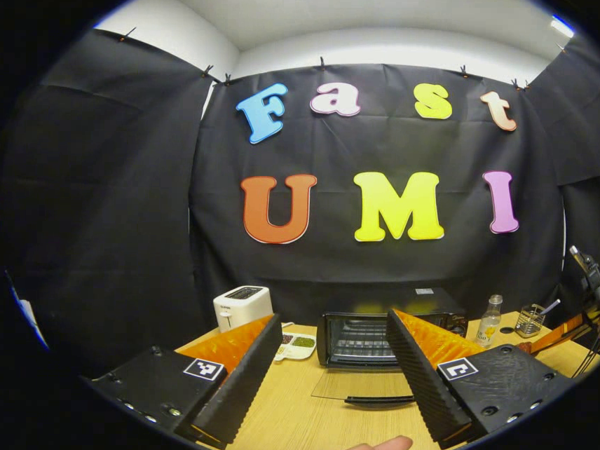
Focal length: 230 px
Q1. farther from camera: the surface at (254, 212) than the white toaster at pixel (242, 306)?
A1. Yes

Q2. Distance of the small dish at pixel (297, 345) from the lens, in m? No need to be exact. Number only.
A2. 0.53

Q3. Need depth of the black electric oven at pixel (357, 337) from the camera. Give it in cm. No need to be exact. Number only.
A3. 51

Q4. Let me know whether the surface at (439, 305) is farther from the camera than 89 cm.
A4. No

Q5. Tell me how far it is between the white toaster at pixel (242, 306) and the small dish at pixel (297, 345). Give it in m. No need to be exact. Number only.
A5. 0.19

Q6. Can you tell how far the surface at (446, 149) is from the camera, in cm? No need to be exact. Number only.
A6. 69

